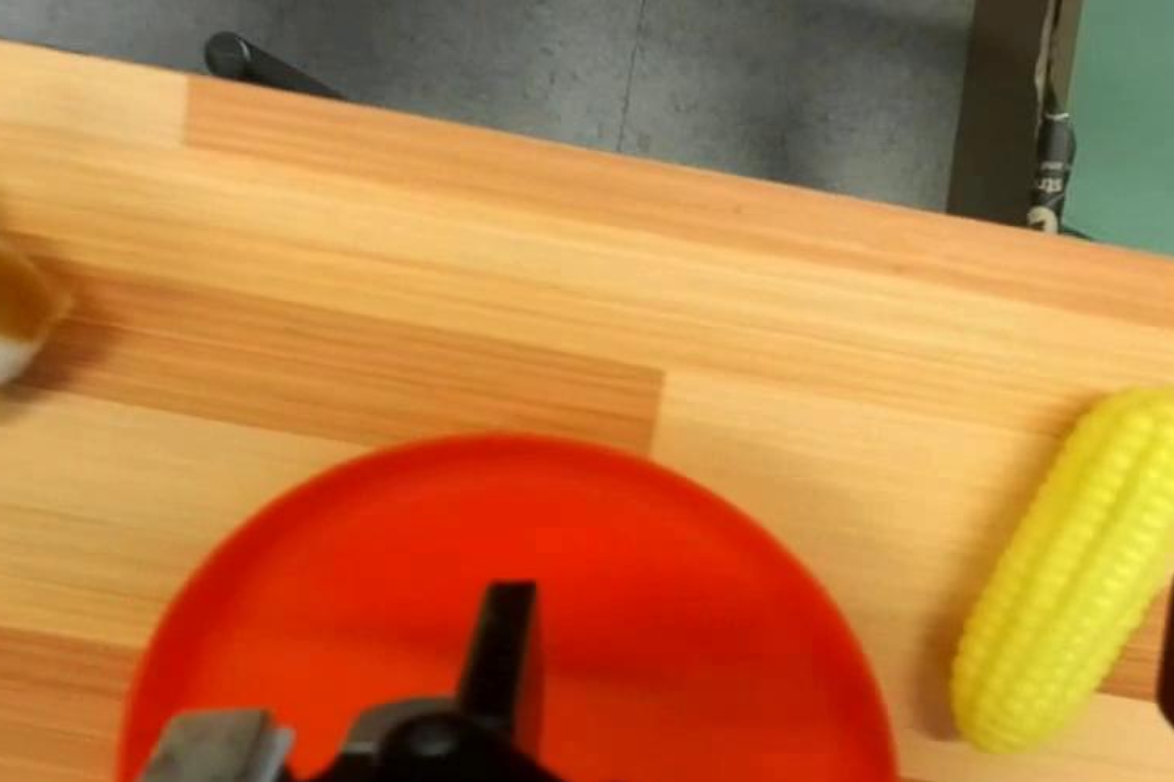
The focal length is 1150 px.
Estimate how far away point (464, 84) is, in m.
0.802
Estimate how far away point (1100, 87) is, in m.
0.765
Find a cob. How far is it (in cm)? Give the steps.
Pixel: (1083, 566)
Edge pixels: (1016, 533), (1146, 606)
Apparent span = √((1146 − 1016)² + (606 − 533)²) = 149 px
Physical span ≈ 3.4 cm
Distance = focal length × physical span / apparent span = 1150 × 3.4 / 149 = 26.2 cm
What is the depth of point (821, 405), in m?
0.285
